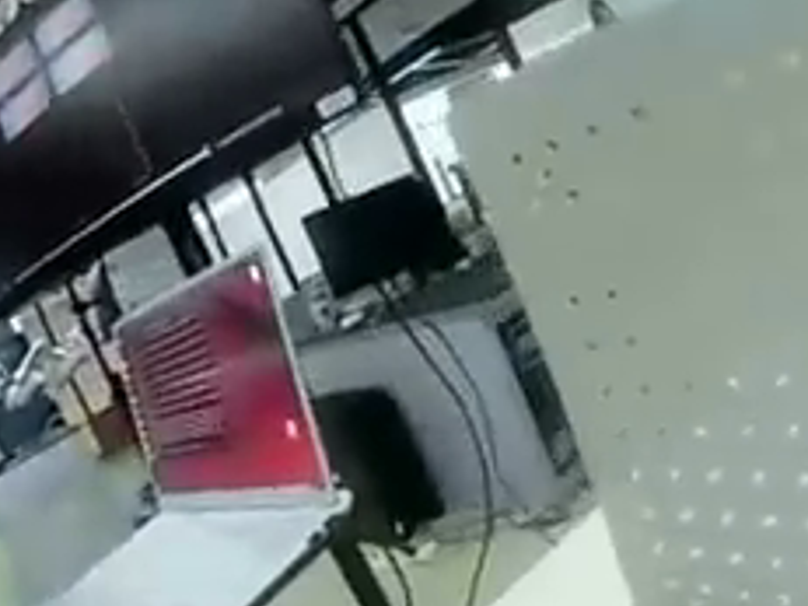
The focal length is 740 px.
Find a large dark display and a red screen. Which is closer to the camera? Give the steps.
Large dark display: pixel (85, 61), depth ≈ 57.7 cm
Red screen: pixel (222, 387), depth ≈ 74.9 cm
Depths: 57.7 < 74.9
Closer to the camera: large dark display
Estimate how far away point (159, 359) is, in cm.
82.9
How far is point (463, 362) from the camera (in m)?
2.58
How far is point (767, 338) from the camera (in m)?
0.29
